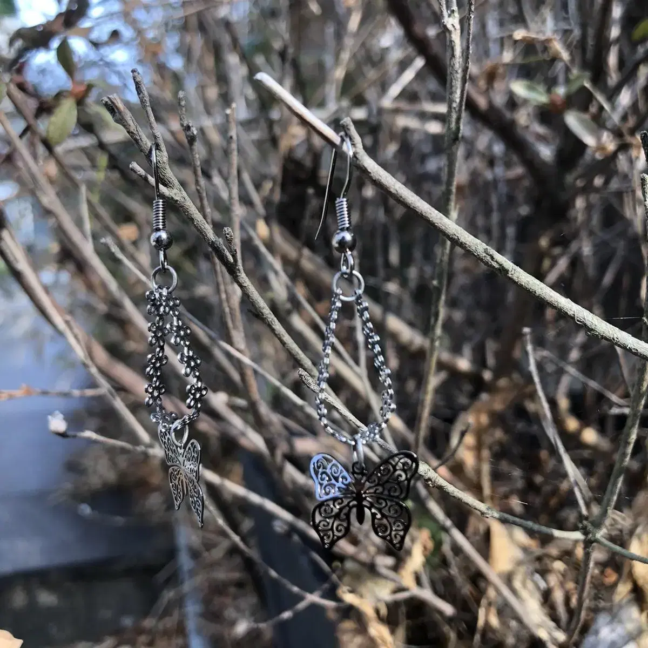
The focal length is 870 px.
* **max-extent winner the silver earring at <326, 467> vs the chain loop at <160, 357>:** the silver earring
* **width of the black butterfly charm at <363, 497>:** 0.016 m
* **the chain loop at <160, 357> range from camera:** 0.156 m
